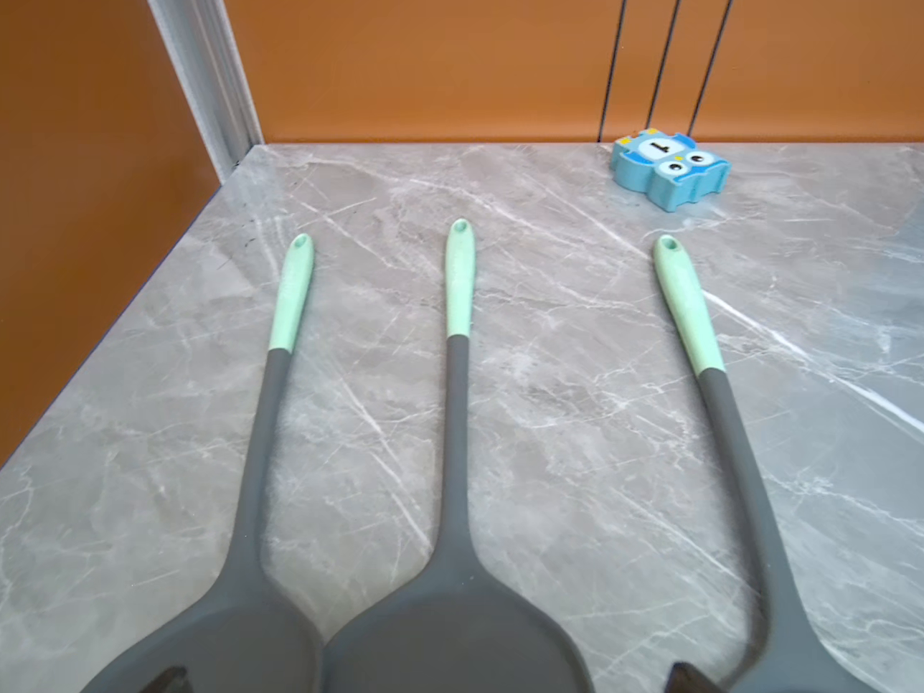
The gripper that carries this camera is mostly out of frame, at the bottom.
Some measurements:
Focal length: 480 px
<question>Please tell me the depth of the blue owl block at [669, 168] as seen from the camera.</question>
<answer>The camera is 323 mm from the blue owl block at [669, 168].</answer>
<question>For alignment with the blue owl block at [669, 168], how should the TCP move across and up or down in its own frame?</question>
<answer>The in-plane displacement from the gripper axis to the blue owl block at [669, 168] amounts to 160 mm right and 82 mm up.</answer>
